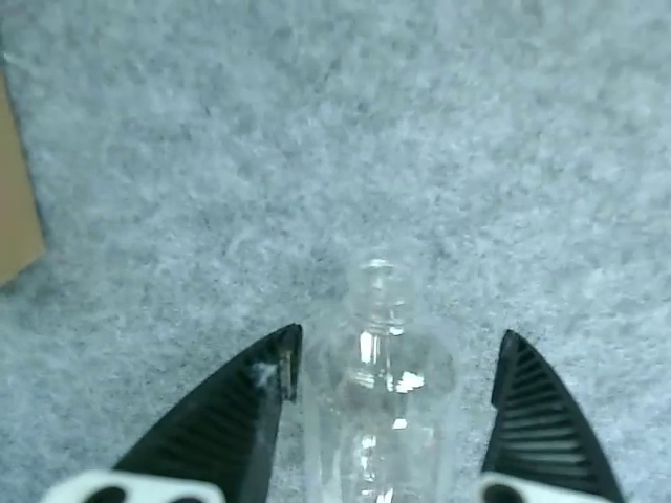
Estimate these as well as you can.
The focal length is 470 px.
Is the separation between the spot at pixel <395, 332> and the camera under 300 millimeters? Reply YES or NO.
YES
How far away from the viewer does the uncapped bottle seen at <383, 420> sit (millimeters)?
156 millimeters
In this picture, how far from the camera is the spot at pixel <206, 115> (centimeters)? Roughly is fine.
12 centimeters
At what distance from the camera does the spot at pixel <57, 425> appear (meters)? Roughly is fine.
0.16 meters
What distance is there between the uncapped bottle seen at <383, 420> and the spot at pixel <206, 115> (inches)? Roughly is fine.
4 inches
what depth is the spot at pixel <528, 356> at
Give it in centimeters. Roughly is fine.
11 centimeters
